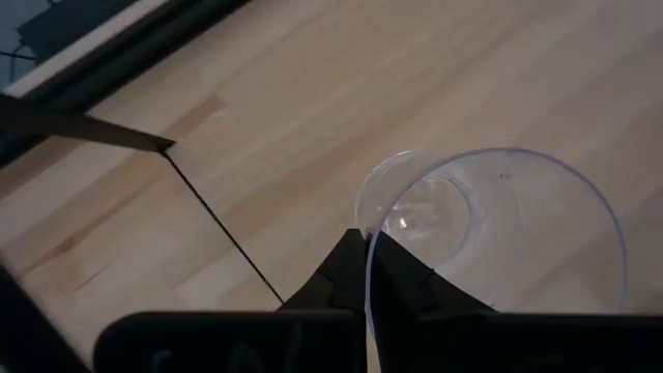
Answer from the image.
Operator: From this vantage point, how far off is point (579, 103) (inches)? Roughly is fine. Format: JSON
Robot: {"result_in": 8}
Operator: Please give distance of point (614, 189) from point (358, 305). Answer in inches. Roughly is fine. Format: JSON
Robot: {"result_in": 9}
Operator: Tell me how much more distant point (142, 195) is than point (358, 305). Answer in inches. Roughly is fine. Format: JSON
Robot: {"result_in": 7}
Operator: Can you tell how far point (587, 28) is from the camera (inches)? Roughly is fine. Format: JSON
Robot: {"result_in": 8}
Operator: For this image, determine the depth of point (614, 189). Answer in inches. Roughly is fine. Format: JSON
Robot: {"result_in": 8}
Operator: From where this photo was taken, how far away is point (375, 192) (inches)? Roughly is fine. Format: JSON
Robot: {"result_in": 8}
